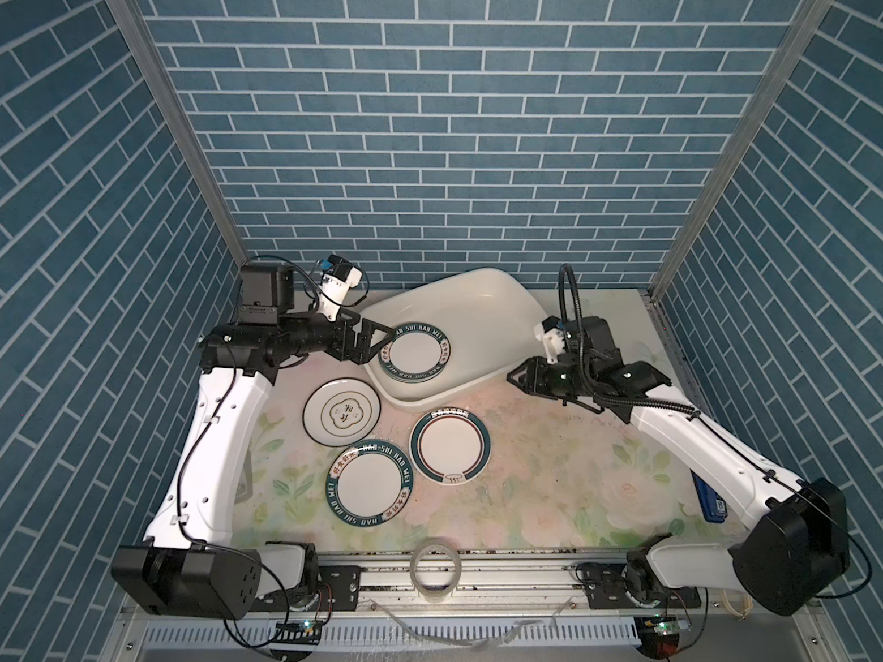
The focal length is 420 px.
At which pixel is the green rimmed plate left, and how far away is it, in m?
(369, 482), 0.867 m
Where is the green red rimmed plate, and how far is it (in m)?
(449, 445), 0.926 m
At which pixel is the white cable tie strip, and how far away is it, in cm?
(479, 645), 69.9 cm
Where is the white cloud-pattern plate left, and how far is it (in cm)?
(338, 412), 97.5 cm
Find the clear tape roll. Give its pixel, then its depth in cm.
(429, 594), 71.4 cm
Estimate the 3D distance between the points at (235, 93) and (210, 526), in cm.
83.3
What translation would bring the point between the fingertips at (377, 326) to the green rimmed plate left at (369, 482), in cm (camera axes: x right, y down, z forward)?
-4.2, 32.3, 16.2
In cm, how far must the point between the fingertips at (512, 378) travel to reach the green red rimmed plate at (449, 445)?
23.3
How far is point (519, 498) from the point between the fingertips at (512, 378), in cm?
26.2
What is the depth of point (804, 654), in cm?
70.5
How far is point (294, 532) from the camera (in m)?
0.82
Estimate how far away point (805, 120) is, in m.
0.76
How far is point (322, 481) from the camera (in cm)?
87.6
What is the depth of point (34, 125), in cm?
57.5
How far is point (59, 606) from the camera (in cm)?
61.2
